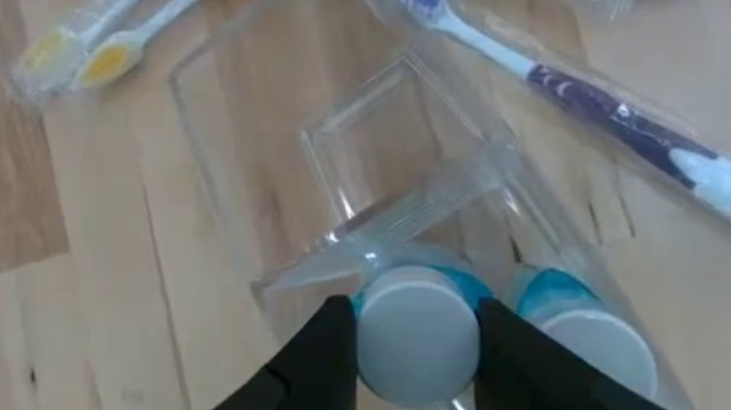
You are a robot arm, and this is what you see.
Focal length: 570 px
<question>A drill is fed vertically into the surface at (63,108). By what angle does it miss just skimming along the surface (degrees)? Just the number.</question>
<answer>90</answer>
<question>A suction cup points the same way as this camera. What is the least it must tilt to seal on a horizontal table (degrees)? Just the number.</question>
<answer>16</answer>
